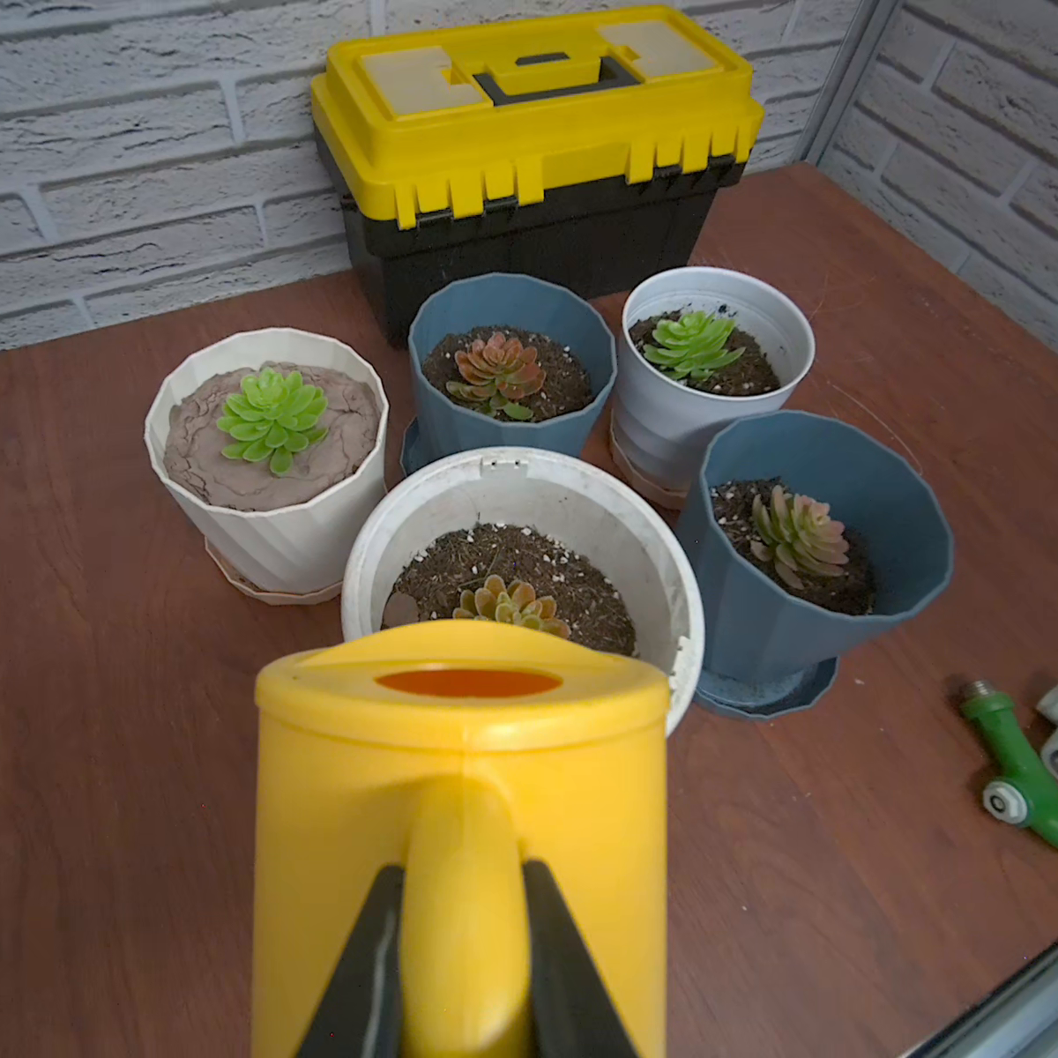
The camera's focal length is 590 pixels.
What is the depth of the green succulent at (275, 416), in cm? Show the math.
Real size ≈ 5.6 cm
Endpoints: (242, 458), (303, 383)
Size in pixels = sqrt((303 - 242)^2 + (458 - 383)^2) = 97 px
Distance from the camera = focal length * real size / size in pixels = 590 * 5.6 / 97 = 34.1 cm
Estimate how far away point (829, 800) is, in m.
0.378
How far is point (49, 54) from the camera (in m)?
0.439
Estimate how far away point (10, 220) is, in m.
0.503
